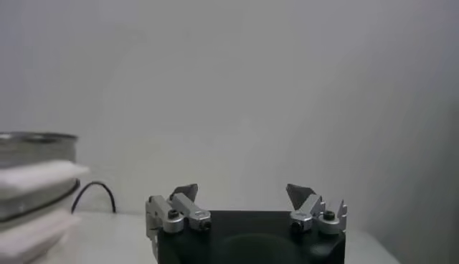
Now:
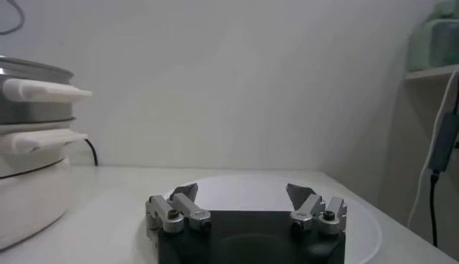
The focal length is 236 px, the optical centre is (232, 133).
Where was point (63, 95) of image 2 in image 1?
[49, 182]
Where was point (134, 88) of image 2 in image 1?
[154, 132]
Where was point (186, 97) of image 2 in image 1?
[208, 141]
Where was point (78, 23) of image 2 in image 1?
[102, 66]
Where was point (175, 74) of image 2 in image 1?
[197, 117]
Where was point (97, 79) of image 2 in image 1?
[117, 122]
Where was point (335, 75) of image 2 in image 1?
[384, 116]
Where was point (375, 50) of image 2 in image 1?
[437, 85]
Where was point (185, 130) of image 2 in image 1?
[207, 178]
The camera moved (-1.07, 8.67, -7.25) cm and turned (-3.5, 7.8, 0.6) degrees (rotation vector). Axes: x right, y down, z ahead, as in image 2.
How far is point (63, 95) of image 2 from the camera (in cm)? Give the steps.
Match in image 1: (49, 182)
Lens distortion: small
Corrected for the turn = (49, 182) rotated by (3.5, -7.8, -0.6) degrees = (-6, 175)
Shift in y = 175 − 95 = 80 px
Pixels from centre = 175 − 133 = 42 px
Depth = (focal length × move down − pixels from centre × move ahead) ÷ shift = (236 × 8.67 − 42 × (-7.25)) ÷ 80 = (2046.12 − (-304.5)) ÷ 80 = 2350.62 ÷ 80 = 29.4 cm
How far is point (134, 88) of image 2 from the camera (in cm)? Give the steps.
Match in image 1: (154, 132)
Lens distortion: small
Corrected for the turn = (154, 132) rotated by (3.5, -7.8, -0.6) degrees = (116, 118)
Shift in y = 118 − 88 = 30 px
Pixels from centre = 118 − 133 = -15 px
Depth = (focal length × move down − pixels from centre × move ahead) ÷ shift = (236 × 8.67 − (-15) × (-7.25)) ÷ 30 = (2046.12 − 108.75) ÷ 30 = 1937.37 ÷ 30 = 64.6 cm
